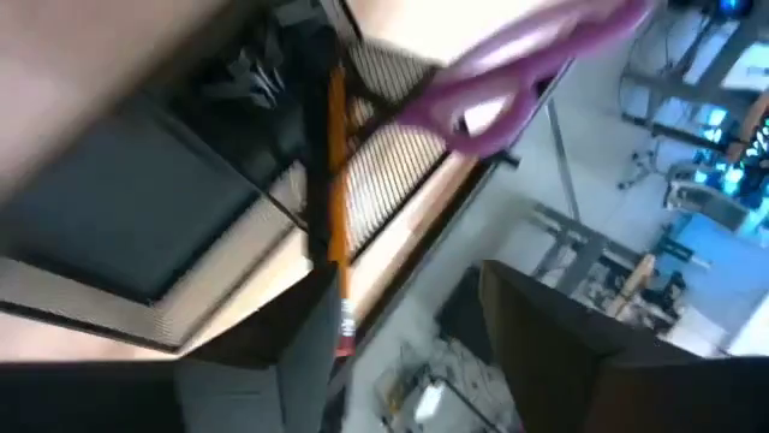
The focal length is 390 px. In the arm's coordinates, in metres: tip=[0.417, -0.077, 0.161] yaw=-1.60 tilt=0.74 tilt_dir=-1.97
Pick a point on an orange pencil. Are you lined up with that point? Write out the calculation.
Orange pencil: pixel (334, 205)
Spot straight below the gripper: (195, 111)
Offset right in the picture ~ 0.027 m
Offset up in the picture ~ -0.026 m
Picture right, in the arm's axes = (cos(yaw), sin(yaw)) = (cos(-1.60), sin(-1.60)) = (-0.029, -1.000)
Picture up, in the arm's axes = (-sin(yaw), cos(yaw)) = (1.000, -0.029)
Move = offset right * picture right + offset up * picture up = 0.027 * (-0.029, -1.000) + (-0.026) * (1.000, -0.029) = (-0.027, -0.026) m
New position = tip + move = (0.417, -0.077) + (-0.027, -0.026) = (0.390, -0.103) m
Length of the move = sqrt((-0.027)**2 + (-0.026)**2) = 0.037 m
Lined up (within 0.02 m)? 0.037 >= 0.02, so no
